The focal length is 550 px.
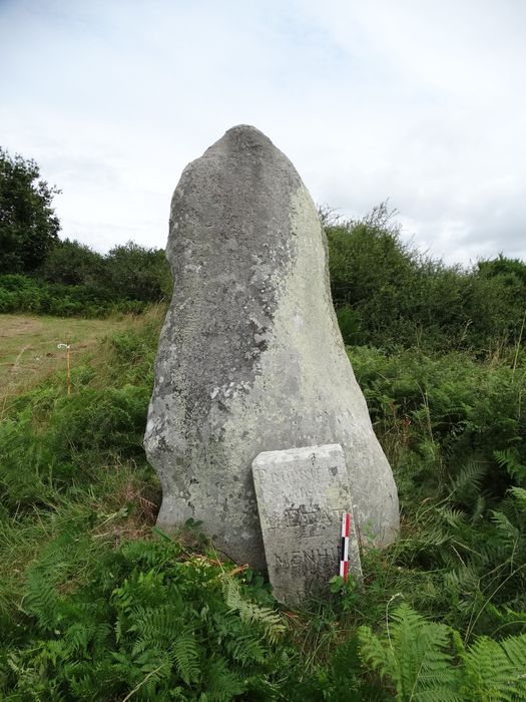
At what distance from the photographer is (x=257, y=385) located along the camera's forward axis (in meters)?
2.90

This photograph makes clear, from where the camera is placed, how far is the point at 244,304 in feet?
9.97

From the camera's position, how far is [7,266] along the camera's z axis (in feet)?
65.5

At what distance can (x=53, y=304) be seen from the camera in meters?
14.4

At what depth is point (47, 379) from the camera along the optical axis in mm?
7129

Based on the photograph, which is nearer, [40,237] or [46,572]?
[46,572]

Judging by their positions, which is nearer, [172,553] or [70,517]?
[172,553]

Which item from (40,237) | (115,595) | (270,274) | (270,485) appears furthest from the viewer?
(40,237)

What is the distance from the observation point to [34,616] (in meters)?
2.25

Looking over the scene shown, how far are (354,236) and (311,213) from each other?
6418 mm

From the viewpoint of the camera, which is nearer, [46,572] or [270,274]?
[46,572]

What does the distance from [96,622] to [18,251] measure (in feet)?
67.8

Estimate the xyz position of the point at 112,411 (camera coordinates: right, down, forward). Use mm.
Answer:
(-1178, 475, 4312)

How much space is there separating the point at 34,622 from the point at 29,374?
5.89 metres

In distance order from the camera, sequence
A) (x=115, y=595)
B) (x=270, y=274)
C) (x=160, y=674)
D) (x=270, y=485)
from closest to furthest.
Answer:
(x=160, y=674) → (x=115, y=595) → (x=270, y=485) → (x=270, y=274)

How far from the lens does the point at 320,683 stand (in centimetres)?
185

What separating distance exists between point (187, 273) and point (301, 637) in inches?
76.6

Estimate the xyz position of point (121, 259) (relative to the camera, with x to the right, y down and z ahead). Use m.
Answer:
(-4.32, -2.81, 16.84)

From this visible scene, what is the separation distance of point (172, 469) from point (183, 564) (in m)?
0.57

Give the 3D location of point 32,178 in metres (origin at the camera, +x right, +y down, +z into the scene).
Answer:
(-9.05, -6.79, 21.61)

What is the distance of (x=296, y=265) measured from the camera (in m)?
3.21

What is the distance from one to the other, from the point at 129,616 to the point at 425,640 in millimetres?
1068

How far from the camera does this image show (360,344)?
321 inches
